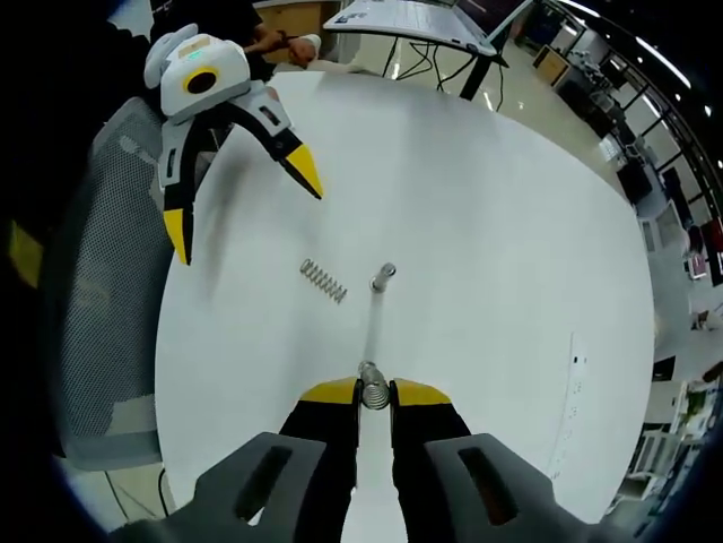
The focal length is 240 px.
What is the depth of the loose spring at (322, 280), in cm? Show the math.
True size ≈ 5.6 cm
Opposite edges: (301, 263), (343, 297)
Apparent size = √((343 - 301)² + (297 - 263)²) = 54 px
Distance = focal length · true size / apparent size = 240 · 5.6 / 54 = 24.9 cm
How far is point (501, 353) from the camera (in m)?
0.244
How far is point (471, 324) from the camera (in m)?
0.248
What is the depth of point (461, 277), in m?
0.260
